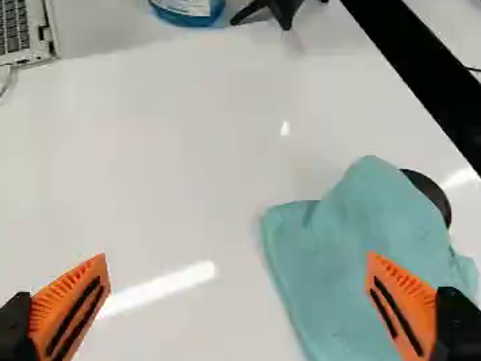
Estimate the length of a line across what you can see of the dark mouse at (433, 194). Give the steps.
Real size ≈ 6.1 cm
Edges: (414, 171), (451, 216)
Size in the image = √((451 - 414)² + (216 - 171)²) = 58 px
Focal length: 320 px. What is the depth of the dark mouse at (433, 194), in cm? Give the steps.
Depth = focal length × real size / size in the image = 320 × 6.1 / 58 = 33.7 cm
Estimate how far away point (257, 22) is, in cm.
47.6
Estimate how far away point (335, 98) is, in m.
0.418
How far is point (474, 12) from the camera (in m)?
0.480
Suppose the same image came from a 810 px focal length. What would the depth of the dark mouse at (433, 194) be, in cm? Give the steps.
Depth = focal length × real size / size in the image = 810 × 6.1 / 58 = 85.2 cm
